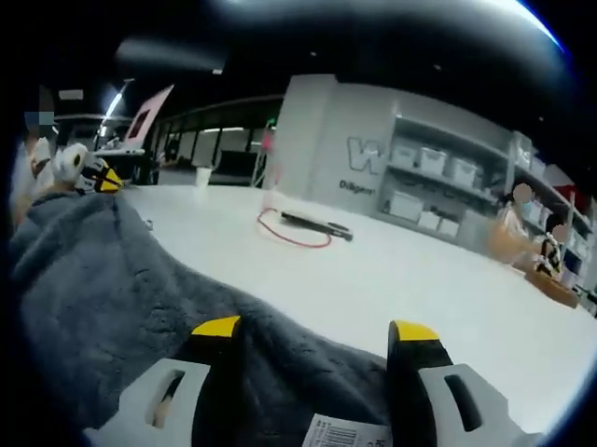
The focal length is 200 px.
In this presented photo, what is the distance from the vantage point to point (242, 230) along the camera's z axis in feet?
1.115

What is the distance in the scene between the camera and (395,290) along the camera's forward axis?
0.833 ft

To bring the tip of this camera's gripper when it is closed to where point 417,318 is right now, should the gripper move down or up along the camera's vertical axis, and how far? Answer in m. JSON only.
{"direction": "down", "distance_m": 0.044}

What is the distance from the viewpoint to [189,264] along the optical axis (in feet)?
0.606

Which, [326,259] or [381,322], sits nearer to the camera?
[381,322]

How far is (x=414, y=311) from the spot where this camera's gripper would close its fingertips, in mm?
145

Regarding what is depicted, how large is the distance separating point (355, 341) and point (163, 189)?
65.9 cm

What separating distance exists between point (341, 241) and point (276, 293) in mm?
270

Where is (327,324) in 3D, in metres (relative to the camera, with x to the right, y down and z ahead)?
(0.016, 0.080, 0.157)

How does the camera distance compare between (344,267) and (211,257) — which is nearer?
(211,257)

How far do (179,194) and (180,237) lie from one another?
35.1cm

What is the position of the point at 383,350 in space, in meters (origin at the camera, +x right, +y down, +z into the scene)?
(0.062, 0.098, 0.133)

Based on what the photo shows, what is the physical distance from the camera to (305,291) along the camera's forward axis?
0.664ft

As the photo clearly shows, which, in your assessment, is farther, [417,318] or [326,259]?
[326,259]

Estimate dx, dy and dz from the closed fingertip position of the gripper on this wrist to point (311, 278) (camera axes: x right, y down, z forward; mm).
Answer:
(-9, 1, 105)

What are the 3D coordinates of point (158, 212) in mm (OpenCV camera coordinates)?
(-288, -37, 297)

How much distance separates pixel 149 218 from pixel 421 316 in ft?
1.415

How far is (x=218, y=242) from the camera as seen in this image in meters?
0.259

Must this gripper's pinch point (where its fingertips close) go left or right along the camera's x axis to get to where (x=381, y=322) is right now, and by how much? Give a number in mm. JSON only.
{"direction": "right", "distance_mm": 60}

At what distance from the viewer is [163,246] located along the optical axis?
19.7cm

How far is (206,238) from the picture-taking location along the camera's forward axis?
26.0 centimetres

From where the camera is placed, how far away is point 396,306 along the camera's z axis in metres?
0.209

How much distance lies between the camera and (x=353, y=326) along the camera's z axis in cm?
16.1

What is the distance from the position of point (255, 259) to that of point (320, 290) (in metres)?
0.092

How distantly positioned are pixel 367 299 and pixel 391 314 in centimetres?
3.5
